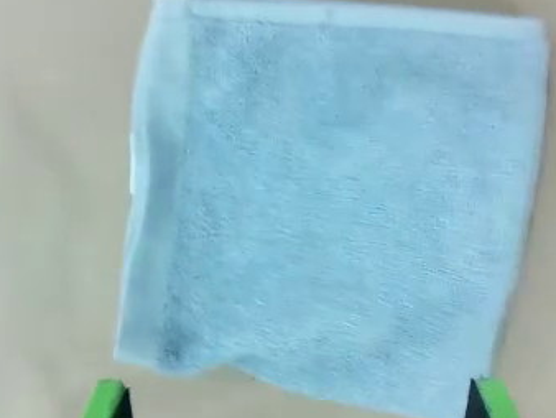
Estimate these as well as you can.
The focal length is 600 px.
Question: Given point x=135, y=316 and point x=20, y=259, return the one closer to the camera.
Answer: point x=135, y=316

Question: Work out how far point x=387, y=20 is from point x=180, y=94. (Unit: inches) No need to be exact. Leave out the unit.
Answer: 4

Question: Is point x=106, y=250 more in the foreground than point x=180, y=94? (Y/N)
Answer: N

Question: Please report the distance between the lens and point x=160, y=305. (Unit: inches) No need to be exact. Leave out the unit.
Answer: 11

Question: Depth reading at point x=387, y=20, in inches? No need to be exact. Leave out the unit.
Answer: 9

Question: How far is point x=135, y=316 to point x=367, y=175, in inches? No need to be exact. Leave out the unit.
Answer: 5

